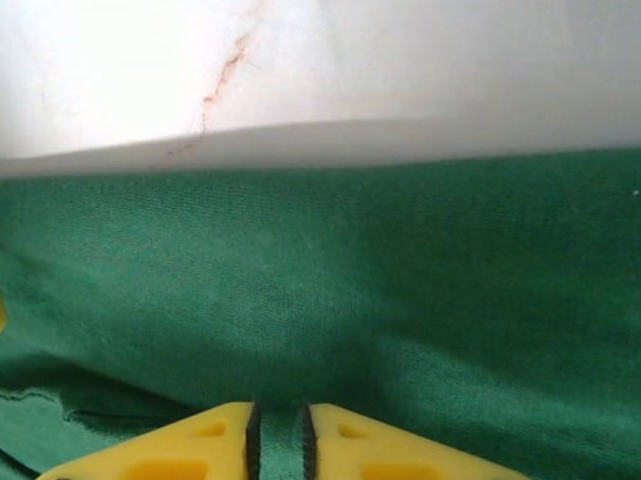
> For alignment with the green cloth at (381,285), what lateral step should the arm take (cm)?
right: 1.9 cm
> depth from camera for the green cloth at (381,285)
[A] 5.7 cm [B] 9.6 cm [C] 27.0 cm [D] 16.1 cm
B
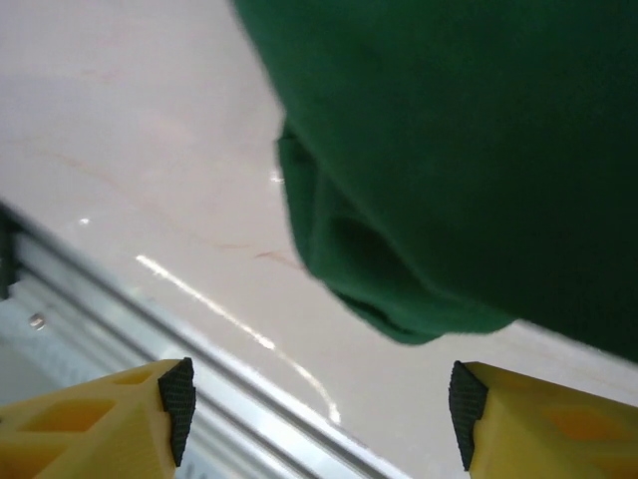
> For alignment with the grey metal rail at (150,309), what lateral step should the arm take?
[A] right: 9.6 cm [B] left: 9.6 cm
B
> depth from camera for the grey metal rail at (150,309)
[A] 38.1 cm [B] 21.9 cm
B
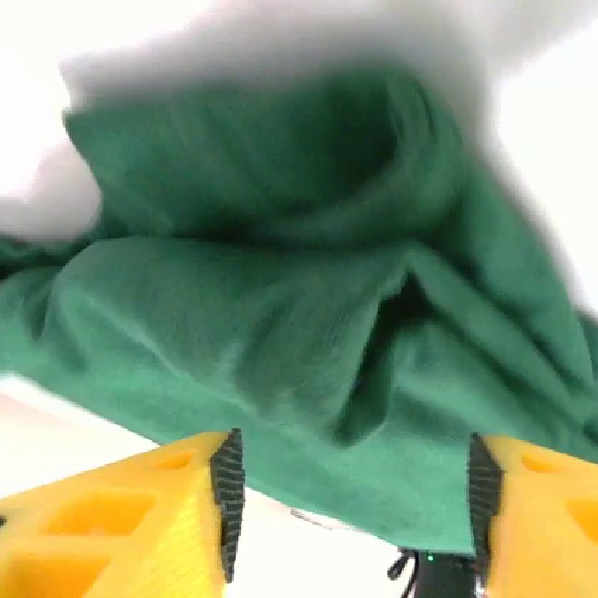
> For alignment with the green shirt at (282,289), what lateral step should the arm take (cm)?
left: 1.5 cm
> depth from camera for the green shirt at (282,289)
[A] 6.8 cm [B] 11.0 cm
B
